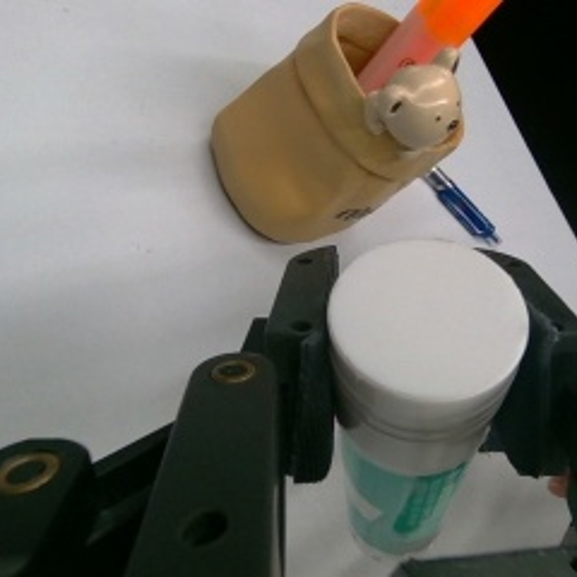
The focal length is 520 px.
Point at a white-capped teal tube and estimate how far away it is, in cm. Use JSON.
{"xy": [426, 301], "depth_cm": 8.9}
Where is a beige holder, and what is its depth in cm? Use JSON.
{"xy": [313, 171], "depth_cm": 19.4}
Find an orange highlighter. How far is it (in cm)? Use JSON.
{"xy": [441, 22], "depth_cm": 20.2}
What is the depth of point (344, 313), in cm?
8.7
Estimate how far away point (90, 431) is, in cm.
14.9
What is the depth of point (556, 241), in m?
0.47
